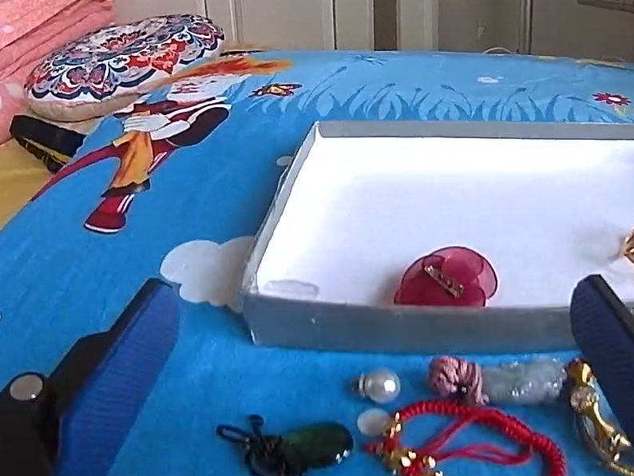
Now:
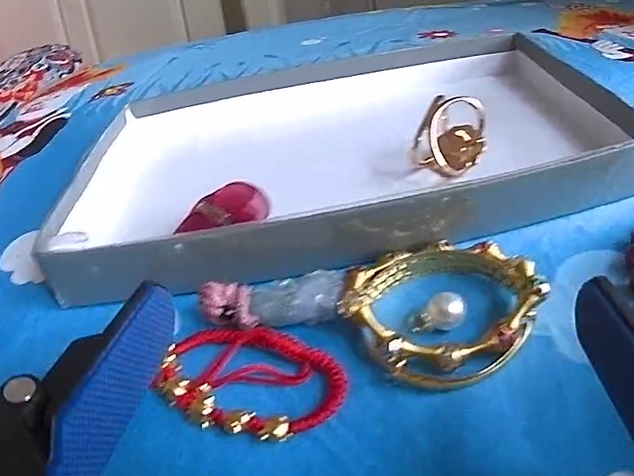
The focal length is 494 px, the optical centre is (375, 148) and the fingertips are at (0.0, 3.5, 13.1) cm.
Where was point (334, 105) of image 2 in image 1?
[529, 168]
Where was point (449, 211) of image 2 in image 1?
out of view
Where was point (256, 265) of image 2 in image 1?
[483, 341]
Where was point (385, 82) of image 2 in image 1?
[576, 152]
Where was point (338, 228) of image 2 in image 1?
[563, 316]
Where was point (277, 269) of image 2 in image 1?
[500, 347]
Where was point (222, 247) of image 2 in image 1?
[456, 322]
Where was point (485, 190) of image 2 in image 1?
out of view
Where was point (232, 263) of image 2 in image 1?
[459, 336]
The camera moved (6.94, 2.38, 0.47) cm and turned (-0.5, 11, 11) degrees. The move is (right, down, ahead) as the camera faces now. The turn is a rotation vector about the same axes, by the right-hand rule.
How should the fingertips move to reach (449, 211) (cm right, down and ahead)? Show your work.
Match in image 1: out of view, so can't triangulate
Depth by eye ≈ 19.4 cm
Right of the camera = (x - centre x) × depth / focal length = (449 - 375) × 19.4 / 494 = 2.9 cm
Down from the camera = (y - centre y) × depth / focal length = (211 - 148) × 19.4 / 494 = 2.5 cm
From the fingertips = (right, down, depth) - fingertips = (2.9, 2.5, 19.4) - (0.0, 3.5, 13.1) = (2.9, -1.0, 6.3) cm
Is that point where the fingertips would close? no
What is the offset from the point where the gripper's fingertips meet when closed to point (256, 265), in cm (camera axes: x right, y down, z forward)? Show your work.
Match in image 1: (483, 341)
Lens distortion: too large to triangulate
Depth by eye ≈ 19.0 cm
Right of the camera ≈ -4.7 cm
Down from the camera ≈ 4.7 cm
From the fingertips = (right, down, depth) - fingertips = (-4.7, 4.7, 19.0) - (0.0, 3.5, 13.1) = (-4.7, 1.2, 5.9) cm
Is that point where the fingertips would close? no
